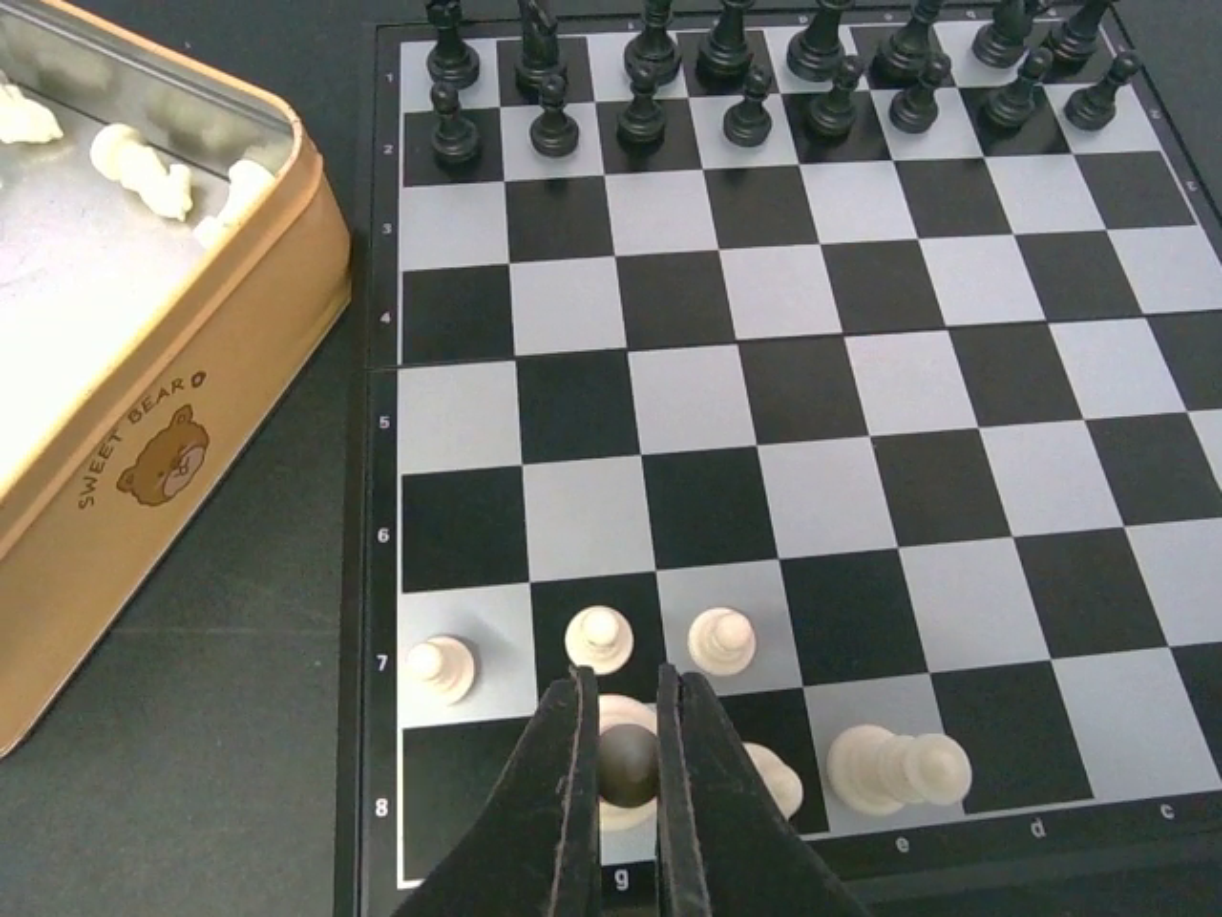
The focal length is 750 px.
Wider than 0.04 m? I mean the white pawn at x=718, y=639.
no
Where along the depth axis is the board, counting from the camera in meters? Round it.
0.21
